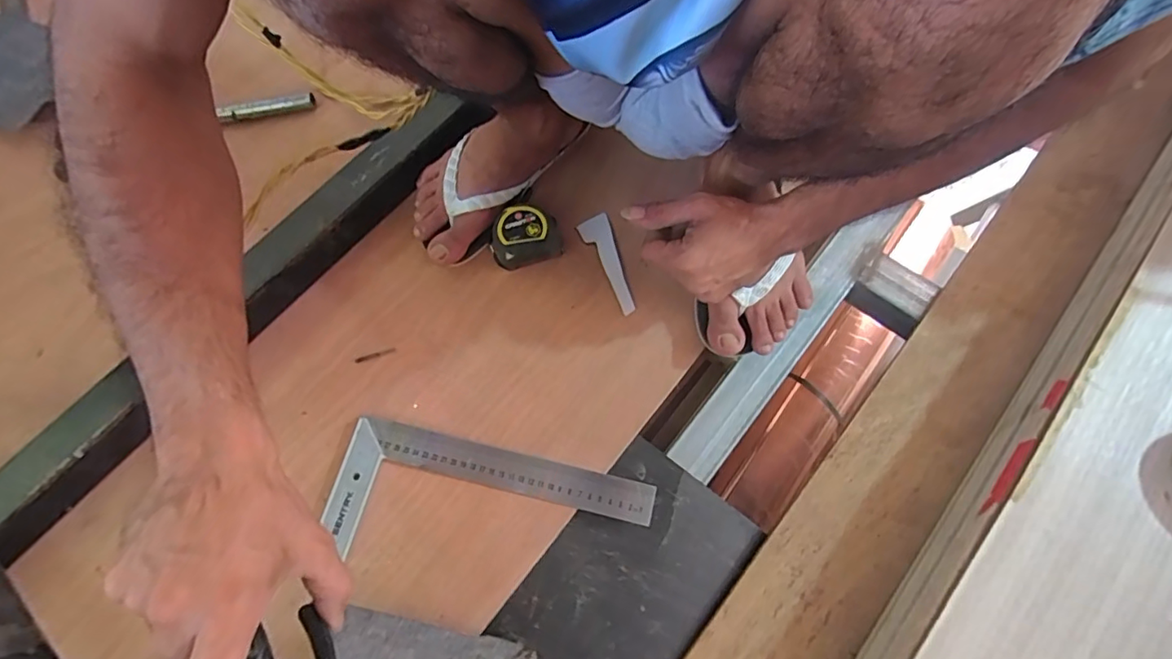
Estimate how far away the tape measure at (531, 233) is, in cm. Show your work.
Endpoints: (491, 238), (562, 237)
True size ≈ 8.0 cm
Size in the image = √((562 - 491)² + (238 - 237)²) = 71 px
Focal length ≈ 520 px
Depth = focal length × true size / size in the image = 520 × 8.0 / 71 = 58.6 cm
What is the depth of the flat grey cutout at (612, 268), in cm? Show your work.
Endpoints: (589, 218), (634, 311)
True size ≈ 11.6 cm
Size in the image = √((634 - 589)² + (311 - 218)²) = 103 px
Depth = focal length × true size / size in the image = 520 × 11.6 / 103 = 58.6 cm
